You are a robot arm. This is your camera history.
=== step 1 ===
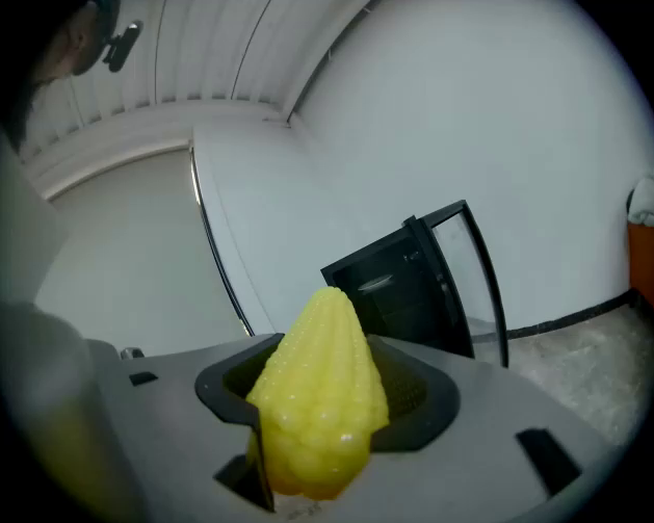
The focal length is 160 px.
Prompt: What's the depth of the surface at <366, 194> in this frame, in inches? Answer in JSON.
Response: {"result_in": 45.0}

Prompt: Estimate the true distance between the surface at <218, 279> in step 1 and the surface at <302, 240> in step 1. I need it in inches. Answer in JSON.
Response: {"result_in": 24.2}

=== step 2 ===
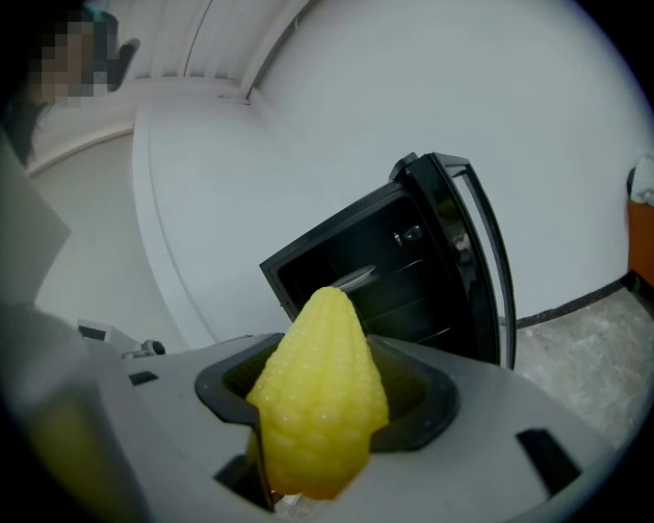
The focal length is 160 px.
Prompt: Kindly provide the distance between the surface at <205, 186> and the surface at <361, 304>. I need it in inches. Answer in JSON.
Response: {"result_in": 38.0}

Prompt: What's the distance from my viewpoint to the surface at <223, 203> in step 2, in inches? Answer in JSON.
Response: {"result_in": 27.7}

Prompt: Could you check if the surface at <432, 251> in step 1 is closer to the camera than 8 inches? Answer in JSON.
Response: {"result": false}

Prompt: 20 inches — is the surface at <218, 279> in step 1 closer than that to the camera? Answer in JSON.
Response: {"result": false}

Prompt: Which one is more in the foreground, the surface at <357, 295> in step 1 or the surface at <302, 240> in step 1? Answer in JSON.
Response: {"result": "surface at <357, 295> in step 1"}

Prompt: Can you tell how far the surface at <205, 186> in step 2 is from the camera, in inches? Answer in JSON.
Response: {"result_in": 26.0}

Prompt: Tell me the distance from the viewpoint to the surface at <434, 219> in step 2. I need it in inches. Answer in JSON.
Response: {"result_in": 8.4}

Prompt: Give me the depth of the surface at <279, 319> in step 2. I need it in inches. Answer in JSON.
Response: {"result_in": 28.3}

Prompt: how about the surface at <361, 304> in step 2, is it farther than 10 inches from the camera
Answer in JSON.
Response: {"result": true}

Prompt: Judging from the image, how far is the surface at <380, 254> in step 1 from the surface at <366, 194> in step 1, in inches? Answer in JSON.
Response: {"result_in": 30.4}

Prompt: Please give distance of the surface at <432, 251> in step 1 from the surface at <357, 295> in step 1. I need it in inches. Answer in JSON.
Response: {"result_in": 15.4}

